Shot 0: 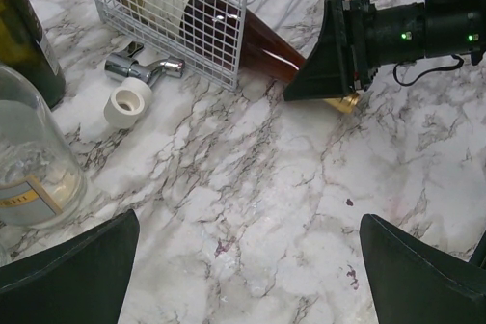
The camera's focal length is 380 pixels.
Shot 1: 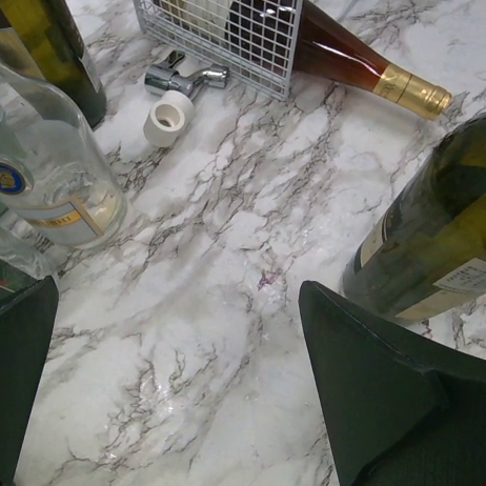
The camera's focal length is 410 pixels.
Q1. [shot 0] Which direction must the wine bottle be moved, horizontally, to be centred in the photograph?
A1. right

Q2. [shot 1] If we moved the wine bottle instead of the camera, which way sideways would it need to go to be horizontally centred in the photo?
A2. left

